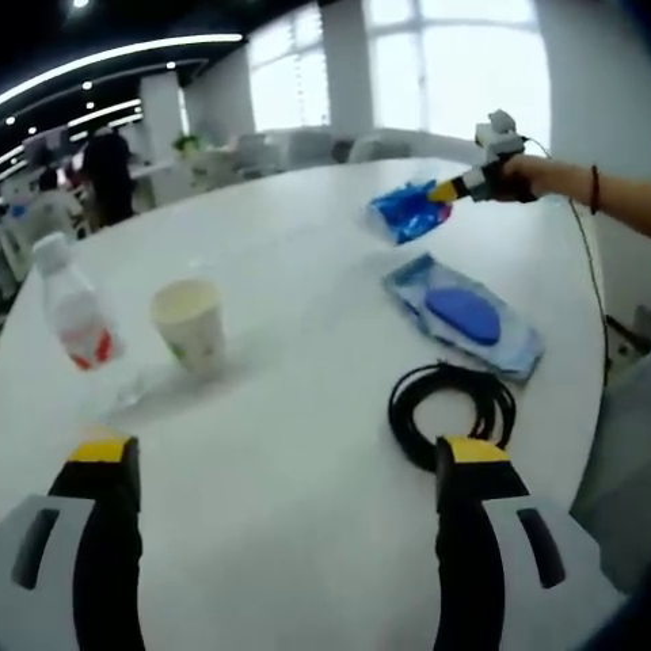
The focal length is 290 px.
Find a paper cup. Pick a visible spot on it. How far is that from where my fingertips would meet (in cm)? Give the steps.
Where the fingertips would meet: pixel (280, 429), depth ≈ 12.4 cm
Paper cup: pixel (189, 324), depth ≈ 22.6 cm
Ahead = object depth - fingertip depth = 22.6 - 12.4 = 10.2 cm
Right of the fingertips ≈ -7.6 cm
Down from the fingertips ≈ -4.5 cm
Total distance = √(ahead² + right² + down²) = √(10.2² + (-7.6)² + (-4.5)²) = 13.5 cm
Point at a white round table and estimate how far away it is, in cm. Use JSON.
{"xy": [289, 257], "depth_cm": 45.9}
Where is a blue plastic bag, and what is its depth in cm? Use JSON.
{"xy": [404, 213], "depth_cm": 34.9}
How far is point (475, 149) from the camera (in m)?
1.65
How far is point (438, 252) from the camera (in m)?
0.44
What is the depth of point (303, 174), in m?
1.07
